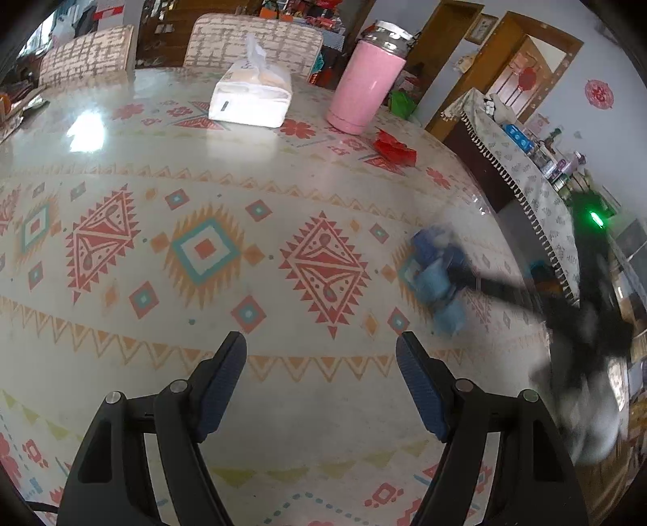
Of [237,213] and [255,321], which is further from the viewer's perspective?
[237,213]

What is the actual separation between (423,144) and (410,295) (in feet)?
1.298

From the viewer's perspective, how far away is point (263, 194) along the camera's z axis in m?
0.209

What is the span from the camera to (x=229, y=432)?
110 mm

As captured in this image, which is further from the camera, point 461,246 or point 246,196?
point 461,246

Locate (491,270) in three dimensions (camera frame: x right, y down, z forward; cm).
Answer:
(23.5, 0.2, 28.9)

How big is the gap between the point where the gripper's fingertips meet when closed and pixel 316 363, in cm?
3.2

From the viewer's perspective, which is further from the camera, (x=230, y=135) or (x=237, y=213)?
(x=230, y=135)

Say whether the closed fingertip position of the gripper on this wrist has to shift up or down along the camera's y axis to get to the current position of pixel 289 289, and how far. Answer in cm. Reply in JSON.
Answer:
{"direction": "up", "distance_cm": 2.1}

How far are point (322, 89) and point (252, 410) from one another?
0.557m

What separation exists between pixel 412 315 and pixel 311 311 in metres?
0.089

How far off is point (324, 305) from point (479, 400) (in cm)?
12.5

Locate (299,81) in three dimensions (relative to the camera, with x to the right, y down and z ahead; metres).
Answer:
(-0.050, -0.403, 0.419)

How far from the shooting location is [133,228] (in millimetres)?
147

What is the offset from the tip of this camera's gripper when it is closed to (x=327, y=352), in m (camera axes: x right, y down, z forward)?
(0.004, 0.020, 0.027)

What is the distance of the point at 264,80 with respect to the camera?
0.220m

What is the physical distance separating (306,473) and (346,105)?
0.397 meters

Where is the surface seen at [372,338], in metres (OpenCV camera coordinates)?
(0.037, 0.050, 0.174)

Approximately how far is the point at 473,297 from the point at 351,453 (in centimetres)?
21.0

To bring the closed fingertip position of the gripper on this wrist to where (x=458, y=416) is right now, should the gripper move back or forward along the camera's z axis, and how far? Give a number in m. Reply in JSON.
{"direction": "back", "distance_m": 0.072}

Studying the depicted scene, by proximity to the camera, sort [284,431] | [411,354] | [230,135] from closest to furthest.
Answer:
[411,354] → [284,431] → [230,135]

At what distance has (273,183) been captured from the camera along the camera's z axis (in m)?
0.220

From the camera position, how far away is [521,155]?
33.07 inches

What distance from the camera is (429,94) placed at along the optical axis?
7.060ft

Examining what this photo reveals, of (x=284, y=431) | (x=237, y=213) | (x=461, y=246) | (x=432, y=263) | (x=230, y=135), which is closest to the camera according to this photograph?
(x=284, y=431)

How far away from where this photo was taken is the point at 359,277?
0.199 meters

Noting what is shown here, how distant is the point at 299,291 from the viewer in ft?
0.568
